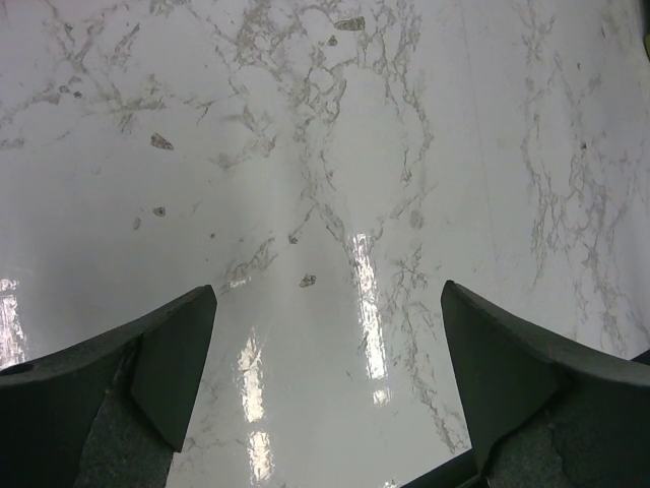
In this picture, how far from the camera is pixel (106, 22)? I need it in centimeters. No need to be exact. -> I'd estimate 18 cm.
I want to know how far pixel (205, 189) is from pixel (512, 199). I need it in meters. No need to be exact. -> About 0.25 m, straight-line.
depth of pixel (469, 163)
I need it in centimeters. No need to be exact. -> It's 31 cm away.
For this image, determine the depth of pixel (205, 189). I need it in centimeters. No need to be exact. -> Around 20 cm.
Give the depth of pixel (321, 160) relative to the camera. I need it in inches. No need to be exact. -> It's about 9 in away.
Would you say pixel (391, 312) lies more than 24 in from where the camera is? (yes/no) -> no
